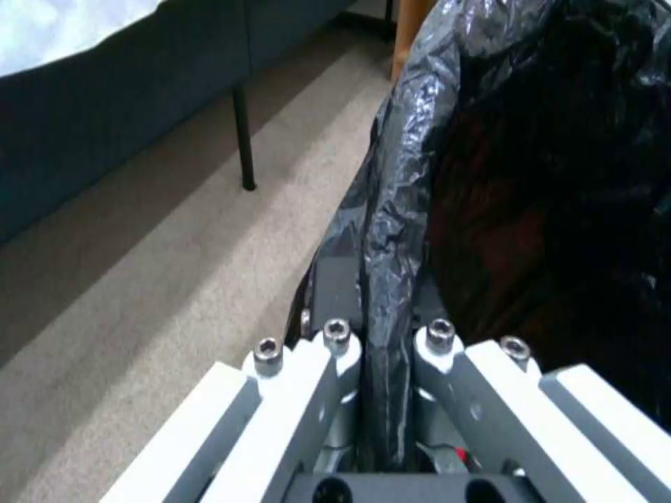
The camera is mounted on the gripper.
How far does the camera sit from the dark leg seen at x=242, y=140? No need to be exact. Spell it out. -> Seventy centimetres.
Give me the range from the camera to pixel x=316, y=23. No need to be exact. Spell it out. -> Seventy-nine centimetres.
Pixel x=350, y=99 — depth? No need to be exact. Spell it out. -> One hundred three centimetres.
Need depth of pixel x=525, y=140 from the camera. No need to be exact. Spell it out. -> Nineteen centimetres.
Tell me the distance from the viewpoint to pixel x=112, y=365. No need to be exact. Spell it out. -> Forty-eight centimetres.
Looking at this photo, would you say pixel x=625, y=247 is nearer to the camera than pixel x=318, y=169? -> Yes.
